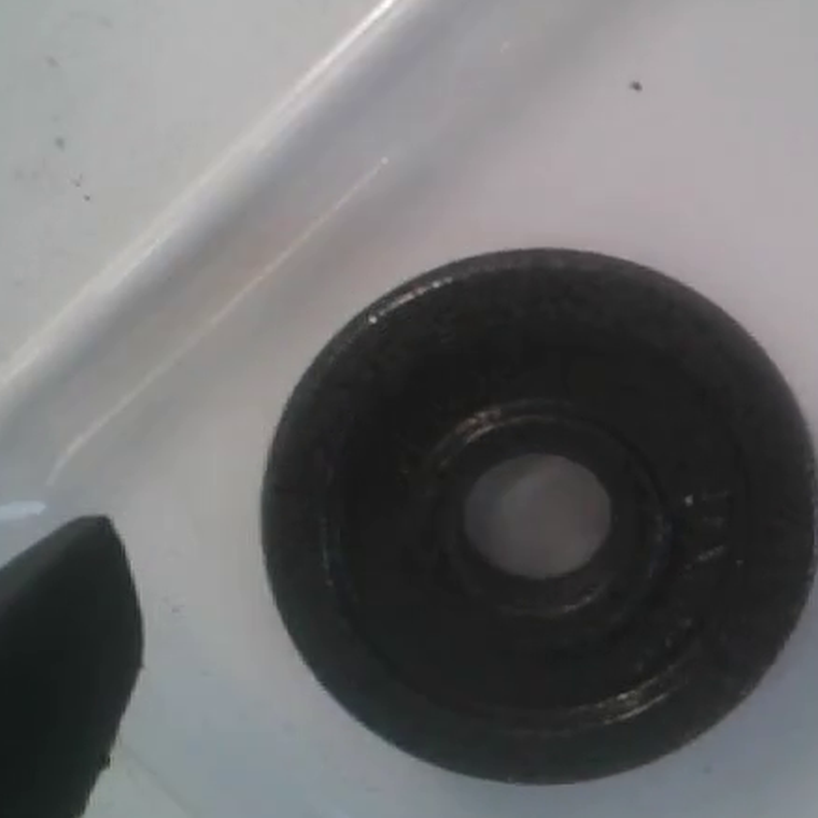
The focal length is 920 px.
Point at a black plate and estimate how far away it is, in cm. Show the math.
Pixel: (357, 596)
Endpoints: (540, 251), (540, 783)
Span in the image = 783 - 251 = 532 px
Physical span ≈ 8.7 cm
Depth = focal length * physical span / span in the image = 920 * 8.7 / 532 = 15.0 cm
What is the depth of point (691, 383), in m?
0.145
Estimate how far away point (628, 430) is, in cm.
14.7
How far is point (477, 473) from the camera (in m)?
0.148
